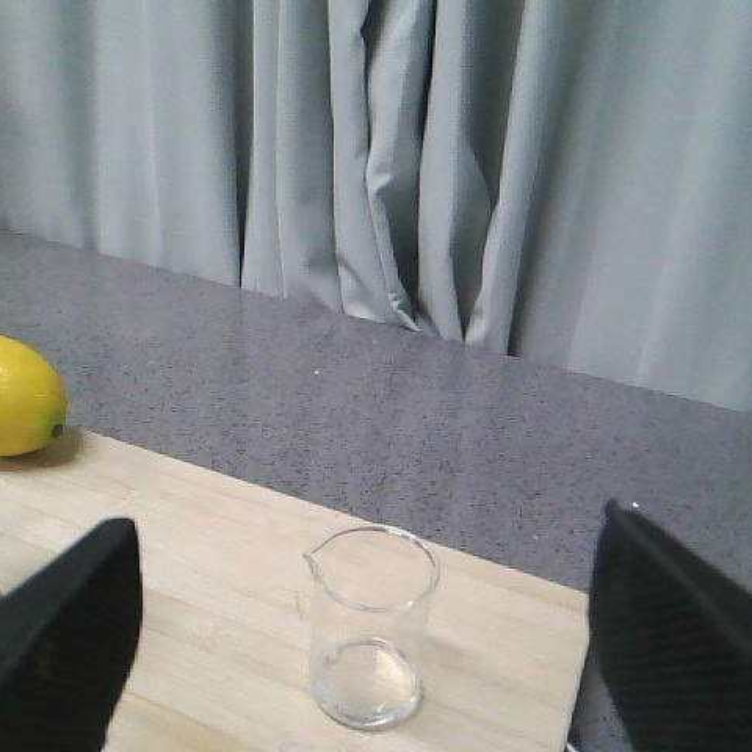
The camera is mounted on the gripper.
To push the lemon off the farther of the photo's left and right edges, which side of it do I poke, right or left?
left

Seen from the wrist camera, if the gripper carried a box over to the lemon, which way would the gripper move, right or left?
left

